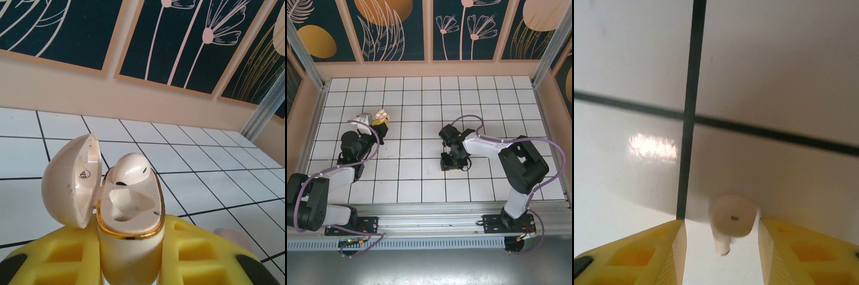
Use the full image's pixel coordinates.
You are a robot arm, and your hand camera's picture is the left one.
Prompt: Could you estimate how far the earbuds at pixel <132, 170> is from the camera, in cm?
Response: Approximately 9.0 centimetres.

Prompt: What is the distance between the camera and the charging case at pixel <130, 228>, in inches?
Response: Approximately 2.6 inches.

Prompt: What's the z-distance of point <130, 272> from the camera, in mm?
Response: Approximately 71 millimetres.

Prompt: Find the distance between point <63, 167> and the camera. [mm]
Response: Approximately 69 millimetres.

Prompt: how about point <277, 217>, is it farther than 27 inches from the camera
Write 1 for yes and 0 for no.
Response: 0

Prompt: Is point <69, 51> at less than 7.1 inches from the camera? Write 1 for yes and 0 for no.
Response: 0

